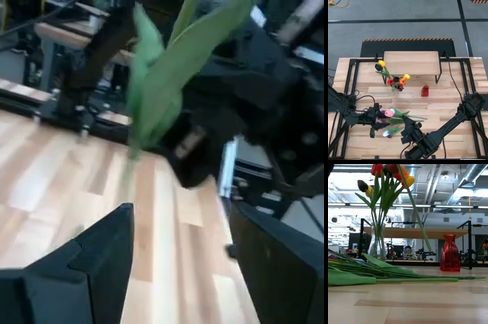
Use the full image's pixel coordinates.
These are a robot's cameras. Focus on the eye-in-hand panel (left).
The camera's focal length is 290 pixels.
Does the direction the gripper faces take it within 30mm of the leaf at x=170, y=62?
No

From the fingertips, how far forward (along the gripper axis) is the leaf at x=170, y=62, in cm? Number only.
5.2

